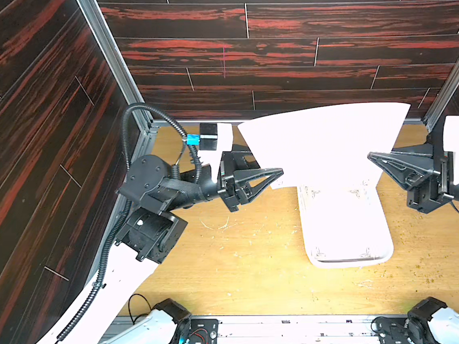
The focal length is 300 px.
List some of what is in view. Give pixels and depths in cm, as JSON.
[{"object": "white plastic storage tray", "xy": [346, 225], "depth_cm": 86.6}]
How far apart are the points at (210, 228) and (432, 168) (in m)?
0.724
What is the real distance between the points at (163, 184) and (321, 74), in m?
0.814
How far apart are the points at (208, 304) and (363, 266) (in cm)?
44.9
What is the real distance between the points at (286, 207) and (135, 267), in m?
0.609
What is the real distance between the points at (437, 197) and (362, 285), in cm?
55.7
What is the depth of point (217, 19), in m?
0.905
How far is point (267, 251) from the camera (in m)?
0.893
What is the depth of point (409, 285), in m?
0.829
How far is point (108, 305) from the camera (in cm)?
41.0
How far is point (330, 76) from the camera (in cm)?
108.9
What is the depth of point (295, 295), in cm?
81.7
